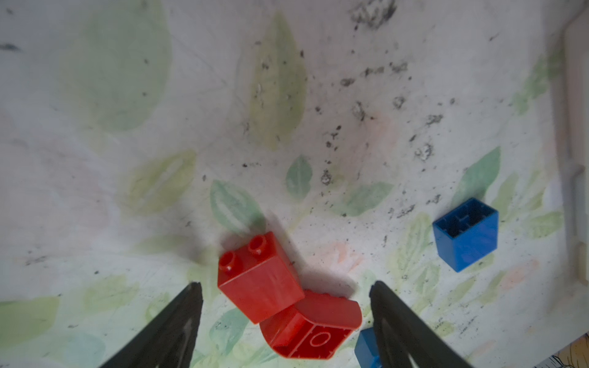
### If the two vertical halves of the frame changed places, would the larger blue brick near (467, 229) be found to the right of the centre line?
No

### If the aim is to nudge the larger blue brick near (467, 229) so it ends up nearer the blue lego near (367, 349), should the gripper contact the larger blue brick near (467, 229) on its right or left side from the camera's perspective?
Right

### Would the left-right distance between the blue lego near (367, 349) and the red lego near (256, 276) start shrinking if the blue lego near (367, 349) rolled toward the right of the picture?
No

